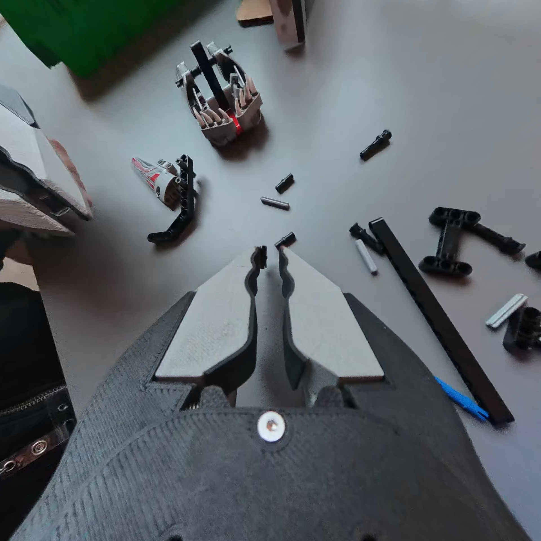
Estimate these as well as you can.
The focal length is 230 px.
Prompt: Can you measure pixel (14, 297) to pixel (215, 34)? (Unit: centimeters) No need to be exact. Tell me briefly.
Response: roughly 36 centimeters

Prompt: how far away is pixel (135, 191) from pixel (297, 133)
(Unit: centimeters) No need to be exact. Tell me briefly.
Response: Roughly 16 centimeters.

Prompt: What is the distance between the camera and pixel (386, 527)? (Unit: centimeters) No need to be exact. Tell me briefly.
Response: Around 4 centimeters.

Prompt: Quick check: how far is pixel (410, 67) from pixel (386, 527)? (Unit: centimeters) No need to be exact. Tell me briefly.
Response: About 27 centimeters, straight-line.

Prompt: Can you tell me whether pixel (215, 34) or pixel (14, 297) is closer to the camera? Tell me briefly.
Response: Going with pixel (14, 297).

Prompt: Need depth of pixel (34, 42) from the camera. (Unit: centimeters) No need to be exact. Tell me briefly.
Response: Maybe 26 centimeters.

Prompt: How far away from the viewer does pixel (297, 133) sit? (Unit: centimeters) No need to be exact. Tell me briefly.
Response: Estimated at 19 centimeters.

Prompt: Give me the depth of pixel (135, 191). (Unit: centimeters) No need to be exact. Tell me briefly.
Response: 22 centimeters or so.

